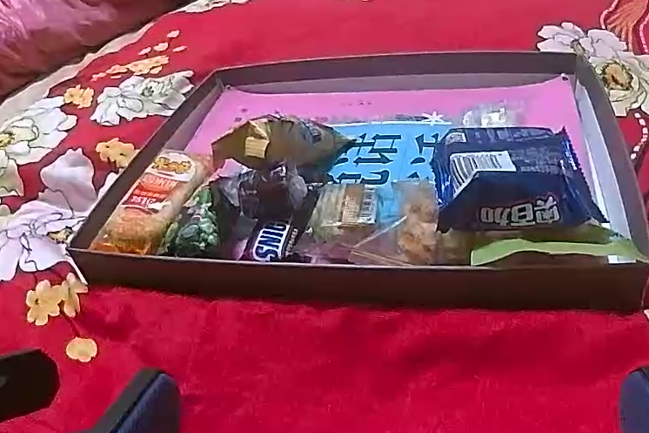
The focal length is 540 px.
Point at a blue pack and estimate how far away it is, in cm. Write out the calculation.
Pixel: (498, 179)
Edge pixels: (435, 180), (584, 177)
Apparent size = sqrt((584 - 435)**2 + (180 - 177)**2) = 149 px
Physical size ~ 6.5 cm
Distance = focal length * physical size / apparent size = 540 * 6.5 / 149 = 23.6 cm
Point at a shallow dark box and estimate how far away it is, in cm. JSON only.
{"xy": [605, 285], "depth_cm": 21.5}
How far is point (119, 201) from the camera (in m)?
0.305
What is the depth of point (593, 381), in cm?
19.8
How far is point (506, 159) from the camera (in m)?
0.228
